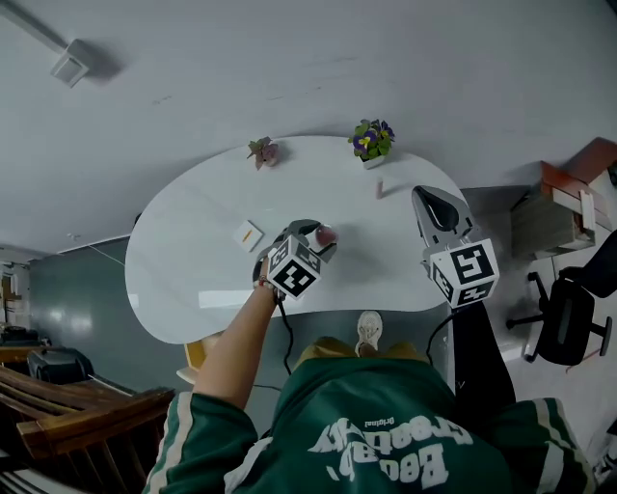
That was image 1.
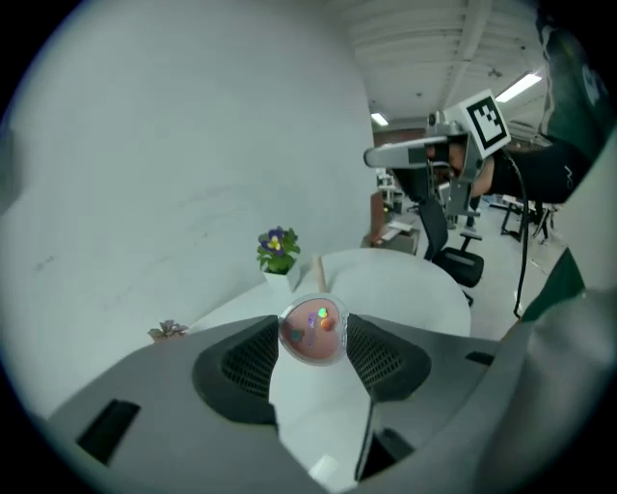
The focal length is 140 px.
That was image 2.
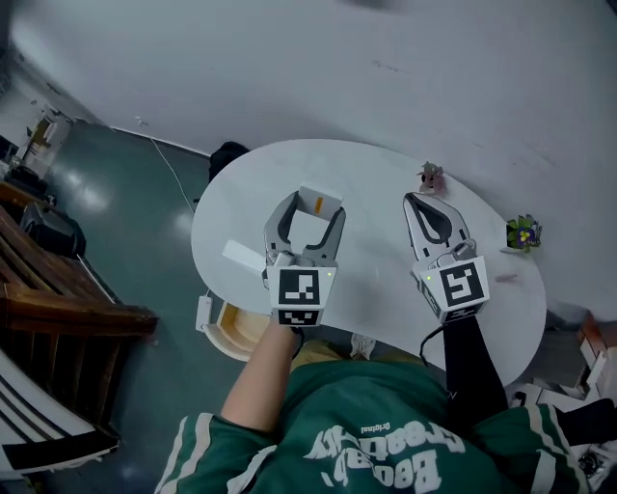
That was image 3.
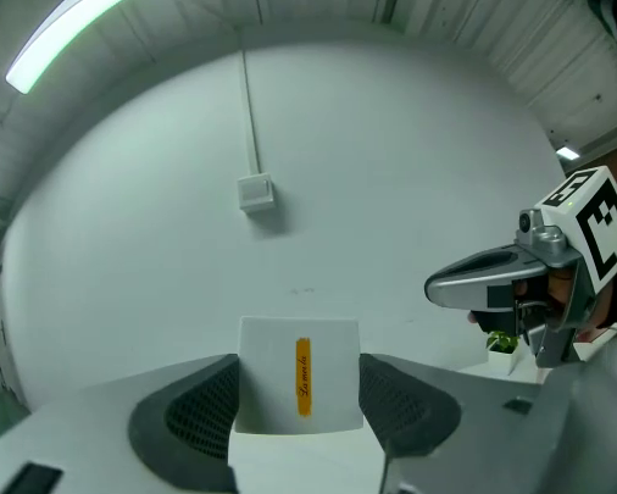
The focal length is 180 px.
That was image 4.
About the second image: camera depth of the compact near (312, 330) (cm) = 9.2
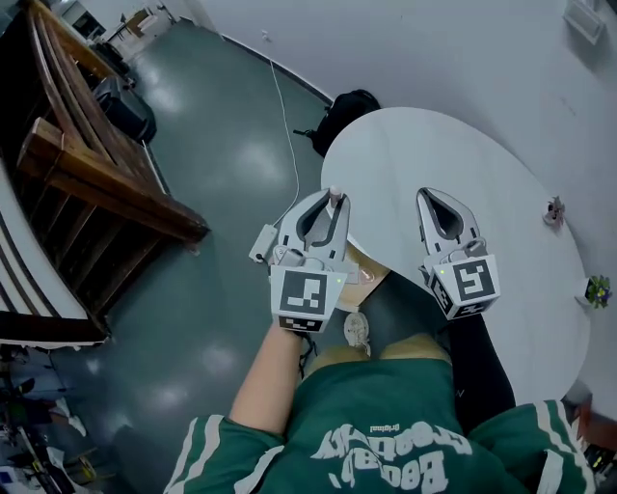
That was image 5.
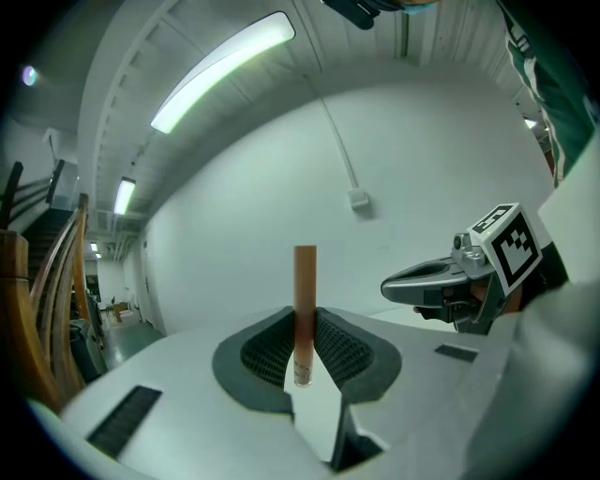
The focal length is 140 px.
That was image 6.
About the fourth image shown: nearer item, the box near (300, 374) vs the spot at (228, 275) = box near (300, 374)
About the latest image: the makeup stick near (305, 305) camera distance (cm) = 9.7
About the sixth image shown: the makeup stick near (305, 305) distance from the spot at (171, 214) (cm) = 225.9
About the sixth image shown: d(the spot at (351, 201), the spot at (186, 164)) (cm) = 205.9
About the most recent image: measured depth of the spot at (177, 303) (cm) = 136.3
